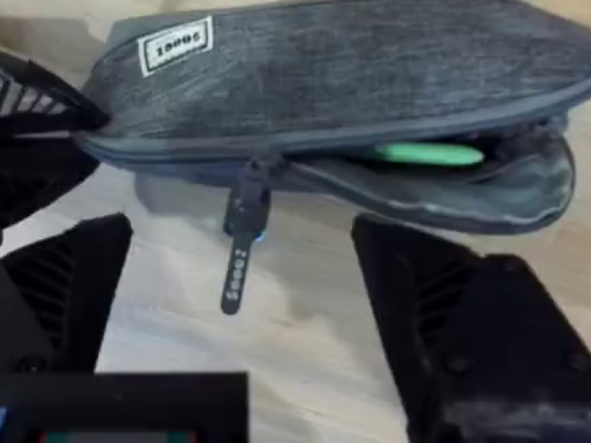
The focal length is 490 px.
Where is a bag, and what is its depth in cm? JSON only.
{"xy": [250, 96], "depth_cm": 19.3}
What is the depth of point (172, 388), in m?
0.096
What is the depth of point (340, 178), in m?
0.194
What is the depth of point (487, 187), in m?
0.218
